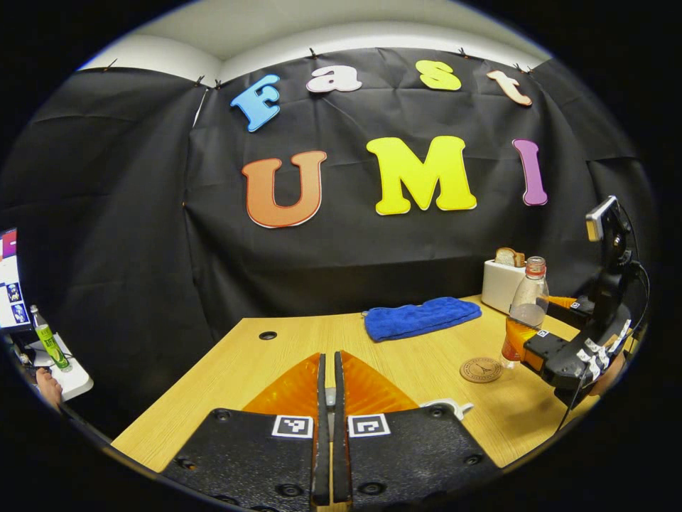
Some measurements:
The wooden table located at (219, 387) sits 12.5 inches from the camera.
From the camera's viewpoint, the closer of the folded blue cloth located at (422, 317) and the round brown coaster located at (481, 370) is the round brown coaster.
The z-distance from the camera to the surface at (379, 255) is 26.4 inches.
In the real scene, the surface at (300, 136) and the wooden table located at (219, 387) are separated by 33.6 inches, point to point.
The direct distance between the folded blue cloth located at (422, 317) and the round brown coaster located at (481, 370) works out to 10.0 inches.
